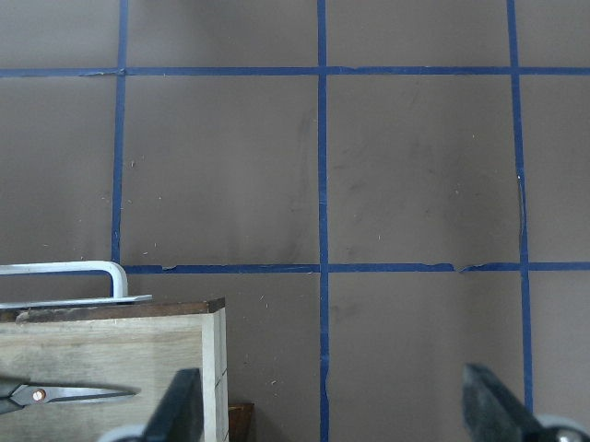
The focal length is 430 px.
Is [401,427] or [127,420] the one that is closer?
[127,420]

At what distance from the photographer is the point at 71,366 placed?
368mm

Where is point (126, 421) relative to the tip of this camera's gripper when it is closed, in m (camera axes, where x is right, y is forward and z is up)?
(-0.156, 0.202, -0.111)

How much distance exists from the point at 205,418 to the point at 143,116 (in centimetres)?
35.0

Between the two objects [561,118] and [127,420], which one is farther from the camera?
[561,118]

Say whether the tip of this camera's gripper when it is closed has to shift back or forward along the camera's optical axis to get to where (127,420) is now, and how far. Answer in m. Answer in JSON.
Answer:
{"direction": "forward", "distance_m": 0.202}

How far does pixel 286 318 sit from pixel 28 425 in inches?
10.34

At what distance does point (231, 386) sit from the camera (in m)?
0.49

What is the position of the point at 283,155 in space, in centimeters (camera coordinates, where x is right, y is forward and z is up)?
(-1.5, 50.9, 8.0)

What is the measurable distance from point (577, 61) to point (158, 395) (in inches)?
23.60

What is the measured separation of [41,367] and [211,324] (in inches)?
6.23

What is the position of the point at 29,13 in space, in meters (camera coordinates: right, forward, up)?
(-0.323, 0.513, 0.253)

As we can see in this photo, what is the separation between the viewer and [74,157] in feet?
1.66

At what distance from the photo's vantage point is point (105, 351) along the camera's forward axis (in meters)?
0.37

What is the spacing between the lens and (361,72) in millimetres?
517

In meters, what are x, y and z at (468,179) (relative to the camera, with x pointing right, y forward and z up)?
(0.206, 0.511, 0.052)

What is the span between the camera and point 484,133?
51.4 centimetres

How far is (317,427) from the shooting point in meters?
0.49

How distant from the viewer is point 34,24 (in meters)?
0.51

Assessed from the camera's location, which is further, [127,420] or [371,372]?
[371,372]

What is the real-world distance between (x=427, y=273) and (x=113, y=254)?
367 mm

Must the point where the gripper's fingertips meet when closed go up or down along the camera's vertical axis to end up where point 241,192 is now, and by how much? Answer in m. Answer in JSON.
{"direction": "up", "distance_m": 0.093}

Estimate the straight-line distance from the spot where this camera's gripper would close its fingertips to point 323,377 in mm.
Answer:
355

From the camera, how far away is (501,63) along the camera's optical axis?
520mm
